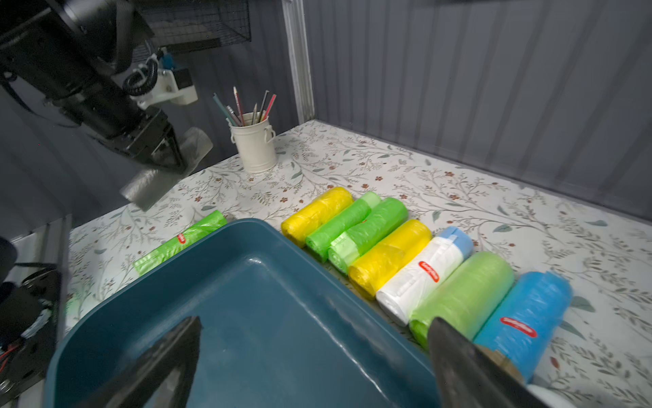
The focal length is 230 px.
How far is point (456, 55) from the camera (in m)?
0.453
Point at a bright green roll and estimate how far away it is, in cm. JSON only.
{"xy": [465, 299], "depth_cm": 24.3}
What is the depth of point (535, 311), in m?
0.230
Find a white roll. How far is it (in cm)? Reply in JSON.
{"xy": [417, 279], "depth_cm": 27.1}
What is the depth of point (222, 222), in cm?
39.8
